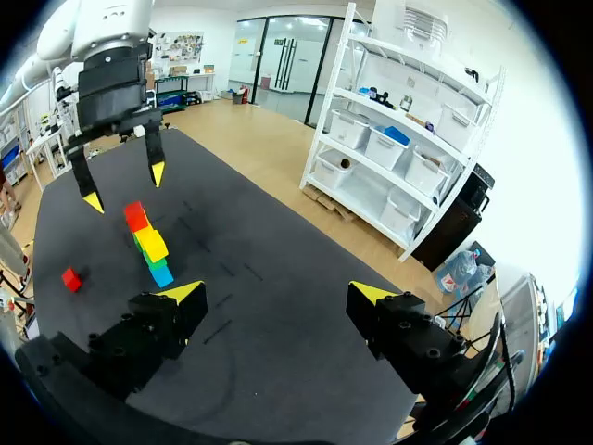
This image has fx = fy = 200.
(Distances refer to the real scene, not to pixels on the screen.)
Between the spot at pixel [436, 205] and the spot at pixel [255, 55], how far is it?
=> 387.5 centimeters
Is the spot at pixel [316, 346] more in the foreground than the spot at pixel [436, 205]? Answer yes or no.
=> yes
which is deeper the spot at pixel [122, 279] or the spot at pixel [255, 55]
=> the spot at pixel [255, 55]
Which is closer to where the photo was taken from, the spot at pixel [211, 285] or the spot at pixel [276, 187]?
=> the spot at pixel [211, 285]
